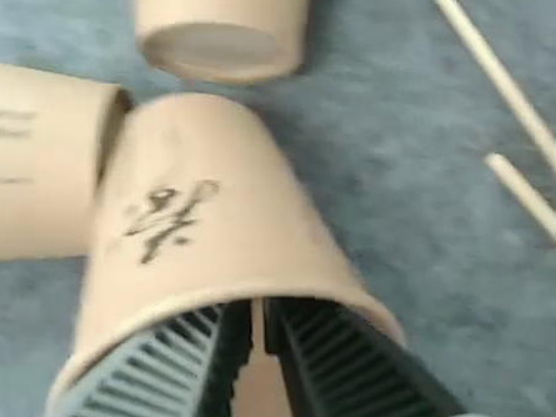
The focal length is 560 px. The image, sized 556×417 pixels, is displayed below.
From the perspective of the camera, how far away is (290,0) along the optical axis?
176 millimetres

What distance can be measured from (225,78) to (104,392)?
0.141 m

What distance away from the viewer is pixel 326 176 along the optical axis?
20.5cm

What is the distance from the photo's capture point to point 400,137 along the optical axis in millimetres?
204

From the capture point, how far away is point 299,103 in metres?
0.212

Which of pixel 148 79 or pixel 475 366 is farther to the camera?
pixel 148 79

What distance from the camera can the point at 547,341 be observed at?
18.4cm

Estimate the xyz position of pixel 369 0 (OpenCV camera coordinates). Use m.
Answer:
(0.036, -0.082, 0.217)

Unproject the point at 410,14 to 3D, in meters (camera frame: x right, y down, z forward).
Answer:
(0.051, -0.075, 0.214)

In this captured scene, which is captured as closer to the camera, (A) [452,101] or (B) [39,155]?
(B) [39,155]

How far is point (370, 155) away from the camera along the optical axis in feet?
0.670

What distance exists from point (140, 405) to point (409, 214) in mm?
132

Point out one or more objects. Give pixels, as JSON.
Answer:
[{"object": "paper cup", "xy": [204, 222]}]

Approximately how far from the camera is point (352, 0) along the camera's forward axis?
0.715 feet

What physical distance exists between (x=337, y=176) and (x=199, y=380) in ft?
0.404

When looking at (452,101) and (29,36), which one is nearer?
(452,101)

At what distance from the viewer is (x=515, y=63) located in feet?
0.674
